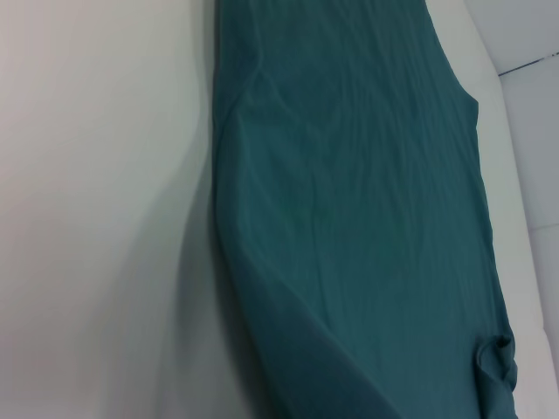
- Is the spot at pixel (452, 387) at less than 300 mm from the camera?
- no
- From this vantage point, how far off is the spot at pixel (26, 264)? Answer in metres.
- About 0.159 m.
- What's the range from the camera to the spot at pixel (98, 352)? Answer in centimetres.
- It's 17.2 cm away.
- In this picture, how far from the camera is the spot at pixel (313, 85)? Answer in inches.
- It's 14.1 in away.
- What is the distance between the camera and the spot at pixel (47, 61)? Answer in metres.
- Roughly 0.184 m from the viewpoint.
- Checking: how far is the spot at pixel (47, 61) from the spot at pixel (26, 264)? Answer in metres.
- Just about 0.072 m.
